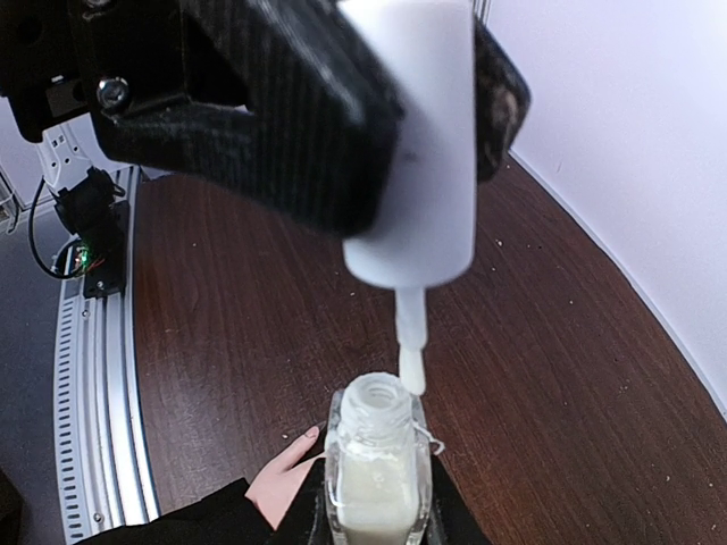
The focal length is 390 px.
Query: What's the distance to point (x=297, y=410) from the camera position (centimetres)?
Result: 38.4 cm.
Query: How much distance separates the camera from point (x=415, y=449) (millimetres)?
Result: 70 mm.
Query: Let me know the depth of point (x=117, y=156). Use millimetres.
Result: 68 mm.
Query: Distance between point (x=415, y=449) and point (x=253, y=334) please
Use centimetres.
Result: 39.8 cm.
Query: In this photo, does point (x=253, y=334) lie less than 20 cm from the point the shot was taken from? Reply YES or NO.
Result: NO.
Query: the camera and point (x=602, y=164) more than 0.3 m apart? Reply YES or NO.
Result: YES.
